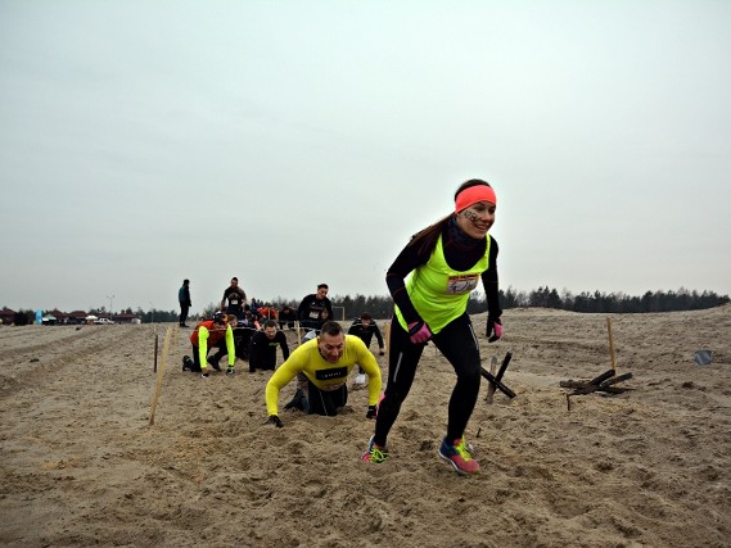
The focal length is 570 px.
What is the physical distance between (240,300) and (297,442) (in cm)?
1190

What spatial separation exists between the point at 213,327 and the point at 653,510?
11.1m

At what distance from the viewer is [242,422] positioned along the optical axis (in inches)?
275

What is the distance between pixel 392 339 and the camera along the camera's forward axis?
4702mm

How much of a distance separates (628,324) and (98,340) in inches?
797

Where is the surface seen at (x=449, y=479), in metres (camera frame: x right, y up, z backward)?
(0.66, -1.62, -4.45)

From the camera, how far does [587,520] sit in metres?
3.58

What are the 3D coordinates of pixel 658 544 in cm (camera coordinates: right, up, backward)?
(171, -158, -326)

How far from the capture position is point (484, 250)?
454 cm

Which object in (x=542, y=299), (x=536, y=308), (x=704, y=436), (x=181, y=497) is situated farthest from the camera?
(x=542, y=299)

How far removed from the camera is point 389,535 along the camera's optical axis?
11.5 ft

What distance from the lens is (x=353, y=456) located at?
521 centimetres

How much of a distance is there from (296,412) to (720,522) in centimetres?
509

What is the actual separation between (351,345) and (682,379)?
8.00 meters

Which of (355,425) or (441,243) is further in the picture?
(355,425)

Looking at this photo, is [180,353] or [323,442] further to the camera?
[180,353]

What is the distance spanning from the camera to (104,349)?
1959 cm

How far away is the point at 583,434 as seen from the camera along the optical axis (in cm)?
608

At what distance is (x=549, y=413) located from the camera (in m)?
7.36

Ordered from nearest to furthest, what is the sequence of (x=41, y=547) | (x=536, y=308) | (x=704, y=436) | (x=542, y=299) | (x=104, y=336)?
(x=41, y=547) → (x=704, y=436) → (x=104, y=336) → (x=536, y=308) → (x=542, y=299)

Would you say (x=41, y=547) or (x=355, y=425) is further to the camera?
(x=355, y=425)

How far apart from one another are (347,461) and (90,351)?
53.7ft

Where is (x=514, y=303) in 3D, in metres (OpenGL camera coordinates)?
(15.36, -3.05, -57.86)
